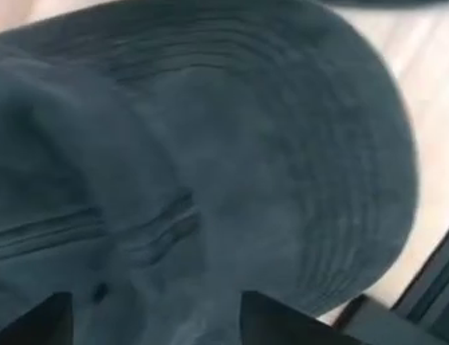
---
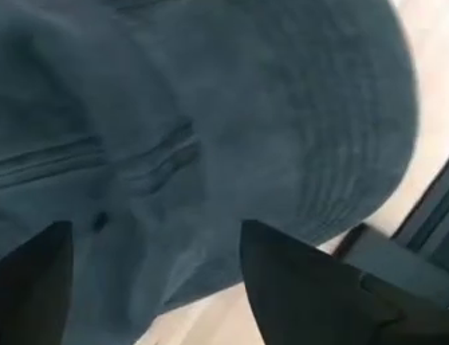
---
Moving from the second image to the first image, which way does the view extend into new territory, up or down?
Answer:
up
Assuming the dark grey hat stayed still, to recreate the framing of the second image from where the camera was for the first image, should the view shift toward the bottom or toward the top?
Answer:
toward the bottom
